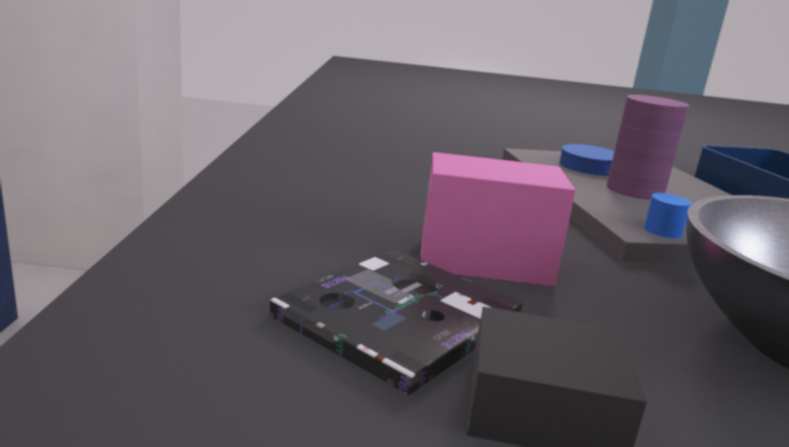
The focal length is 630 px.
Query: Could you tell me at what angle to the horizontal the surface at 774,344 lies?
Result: 46 deg
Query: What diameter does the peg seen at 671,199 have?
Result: 22 millimetres
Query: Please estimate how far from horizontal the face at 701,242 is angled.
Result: 82 deg
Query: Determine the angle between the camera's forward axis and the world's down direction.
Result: 69 deg
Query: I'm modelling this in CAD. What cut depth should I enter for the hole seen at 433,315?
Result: 4 millimetres
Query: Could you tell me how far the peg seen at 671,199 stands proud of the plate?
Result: 21 millimetres
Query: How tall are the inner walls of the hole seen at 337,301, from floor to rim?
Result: 3 millimetres
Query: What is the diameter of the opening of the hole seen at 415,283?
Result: 22 millimetres
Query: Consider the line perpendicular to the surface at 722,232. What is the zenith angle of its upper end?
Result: 62 deg
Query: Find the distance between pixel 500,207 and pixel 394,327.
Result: 92 millimetres
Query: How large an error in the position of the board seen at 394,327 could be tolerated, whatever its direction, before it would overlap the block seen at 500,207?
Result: 3 millimetres
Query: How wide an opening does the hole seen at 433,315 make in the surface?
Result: 10 millimetres
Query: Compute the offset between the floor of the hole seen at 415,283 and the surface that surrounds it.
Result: 4 millimetres
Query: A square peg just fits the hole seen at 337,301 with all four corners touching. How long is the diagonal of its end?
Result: 15 millimetres
